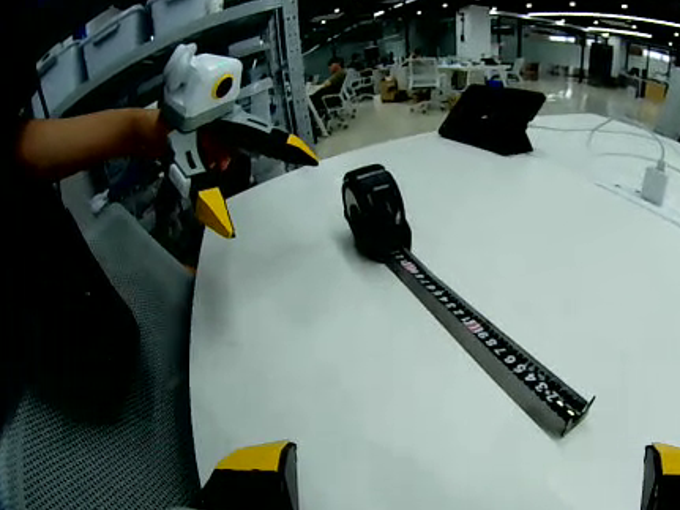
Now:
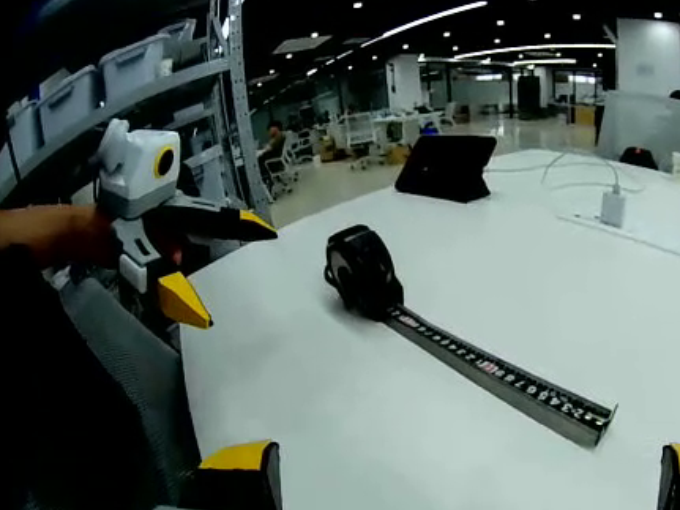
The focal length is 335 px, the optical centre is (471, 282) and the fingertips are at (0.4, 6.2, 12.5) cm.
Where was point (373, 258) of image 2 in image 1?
[382, 198]
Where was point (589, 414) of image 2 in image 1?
[562, 400]
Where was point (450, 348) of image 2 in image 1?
[442, 299]
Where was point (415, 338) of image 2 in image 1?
[412, 285]
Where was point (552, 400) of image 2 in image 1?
[529, 375]
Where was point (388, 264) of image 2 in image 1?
[398, 206]
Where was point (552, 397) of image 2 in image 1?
[530, 372]
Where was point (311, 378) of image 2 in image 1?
[306, 310]
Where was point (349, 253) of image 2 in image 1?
[360, 191]
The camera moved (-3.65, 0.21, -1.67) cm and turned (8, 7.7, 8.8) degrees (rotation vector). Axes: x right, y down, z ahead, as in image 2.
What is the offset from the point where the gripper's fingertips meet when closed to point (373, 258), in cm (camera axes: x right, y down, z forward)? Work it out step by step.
Match in image 1: (382, 198)
Lens distortion: small
Without the rotation = (382, 198) rotated by (-8, -7.7, -8.8) degrees = (326, 262)
Disparity in x = 326 - 373 = -47 px
Pixels from centre = 326 - 471 = -145 px
Depth = (focal length * move right - pixels from centre * move ahead) / disparity = (335 * (-3.65) - (-145) * (-1.67)) / (-47) = (-1222.75 - 242.15) / (-47) = -1464.9 / (-47) = 31.2 cm
Right of the camera: about -9.4 cm
Down from the camera: about -2.4 cm
Offset = (right, down, depth) - fingertips = (-9.4, -2.4, 31.2) - (0.4, 6.2, 12.5) = (-9.8, -8.6, 18.7) cm
Between the fingers? no
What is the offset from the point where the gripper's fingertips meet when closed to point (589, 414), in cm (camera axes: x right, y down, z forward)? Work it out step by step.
Match in image 1: (562, 400)
Lens distortion: too large to triangulate
Estimated depth: about 20.3 cm
Right of the camera: about 7.9 cm
Down from the camera: about 8.8 cm
Offset = (right, down, depth) - fingertips = (7.9, 8.8, 20.3) - (0.4, 6.2, 12.5) = (7.5, 2.6, 7.8) cm
Between the fingers? no
